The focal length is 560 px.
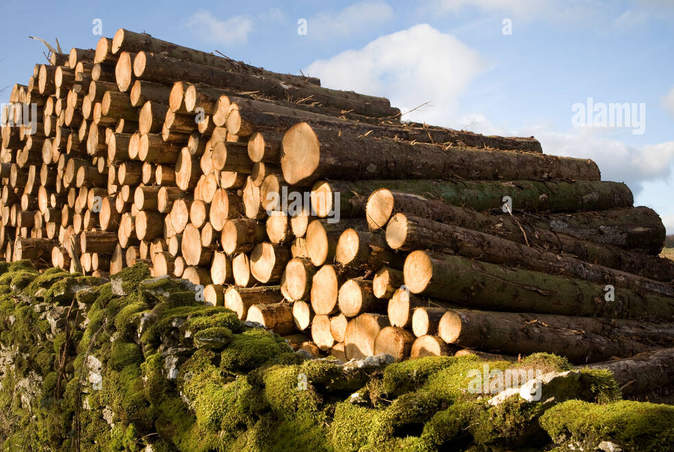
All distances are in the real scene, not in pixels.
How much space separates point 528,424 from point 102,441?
313 cm

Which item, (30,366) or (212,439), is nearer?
(212,439)

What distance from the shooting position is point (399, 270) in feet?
16.2

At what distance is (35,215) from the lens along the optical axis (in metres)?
9.59

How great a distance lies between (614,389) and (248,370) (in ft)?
6.24

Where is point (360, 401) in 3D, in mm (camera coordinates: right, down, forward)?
(106, 817, 2588)

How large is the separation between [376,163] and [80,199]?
16.4ft

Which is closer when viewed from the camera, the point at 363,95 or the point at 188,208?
the point at 188,208

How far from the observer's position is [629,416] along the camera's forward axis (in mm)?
1996

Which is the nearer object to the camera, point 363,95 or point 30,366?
point 30,366

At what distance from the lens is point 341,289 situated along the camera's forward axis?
494 centimetres

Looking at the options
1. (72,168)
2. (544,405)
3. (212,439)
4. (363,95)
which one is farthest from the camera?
(363,95)

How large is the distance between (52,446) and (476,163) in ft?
18.2

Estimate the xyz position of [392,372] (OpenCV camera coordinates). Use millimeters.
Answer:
(268, 716, 2733)

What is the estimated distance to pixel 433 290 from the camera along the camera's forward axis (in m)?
4.59

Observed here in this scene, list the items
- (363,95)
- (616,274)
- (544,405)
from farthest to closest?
(363,95) > (616,274) > (544,405)

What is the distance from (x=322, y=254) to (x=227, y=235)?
1373 mm

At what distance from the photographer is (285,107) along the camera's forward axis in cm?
704

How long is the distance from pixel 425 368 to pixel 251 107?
4214mm

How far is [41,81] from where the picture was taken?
911 centimetres

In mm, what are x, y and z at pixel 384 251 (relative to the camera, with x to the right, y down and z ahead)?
(413, 224, 4906)

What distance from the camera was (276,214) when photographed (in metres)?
5.64

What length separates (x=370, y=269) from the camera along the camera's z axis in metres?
4.93
